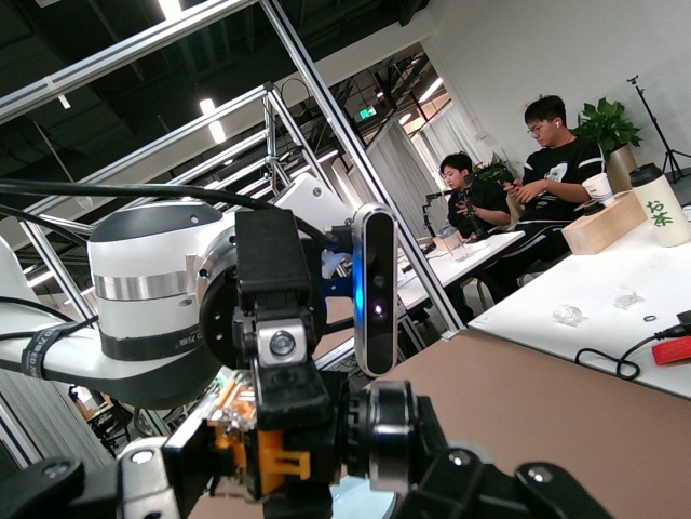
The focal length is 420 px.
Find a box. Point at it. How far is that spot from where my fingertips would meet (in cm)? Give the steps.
Where the fingertips would meet: pixel (320, 413), depth: about 16.4 cm
Box: pixel (596, 231), depth: about 122.2 cm
Forward = object depth - fingertip depth = 122.2 - 16.4 = 105.8 cm
Right of the fingertips: about 74.2 cm
Down from the fingertips: about -14.6 cm
Total distance = sqrt(forward^2 + right^2 + down^2) = sqrt(105.8^2 + 74.2^2 + (-14.6)^2) = 130.0 cm
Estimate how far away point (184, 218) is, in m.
0.27
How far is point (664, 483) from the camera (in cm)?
47.6
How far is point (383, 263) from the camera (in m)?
0.21
